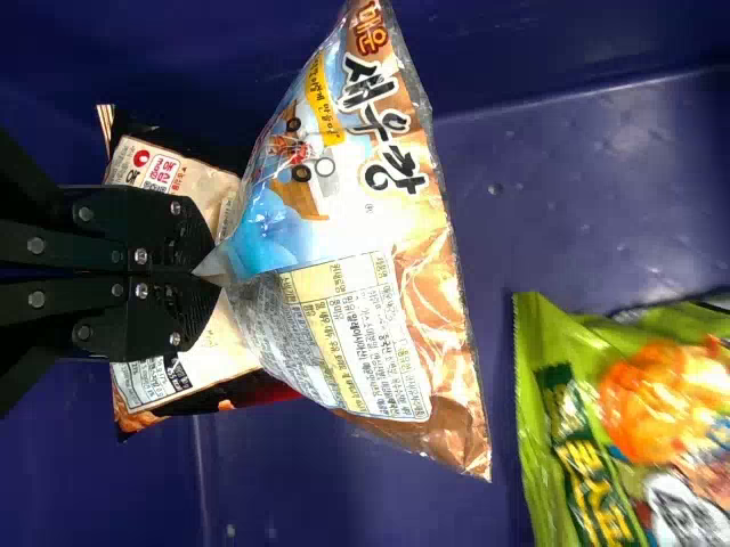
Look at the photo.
The spot at <281, 472> lies at roughly 24.9cm from the camera.
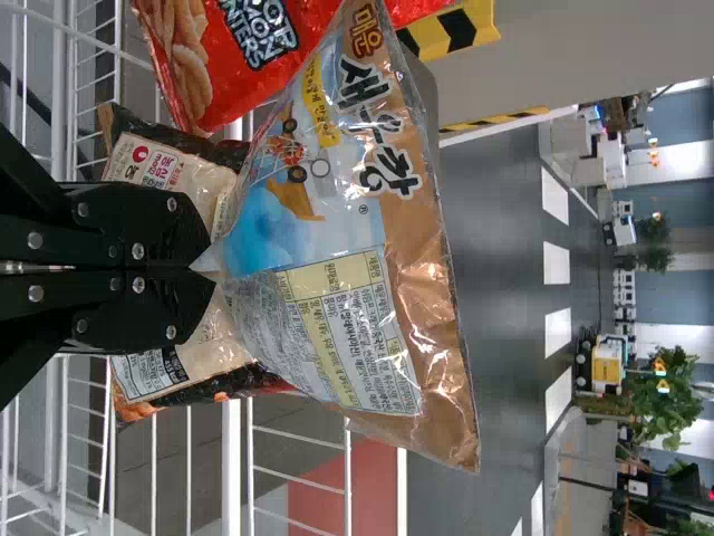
The spot at <539, 189> lies at roughly 490.0cm from the camera.
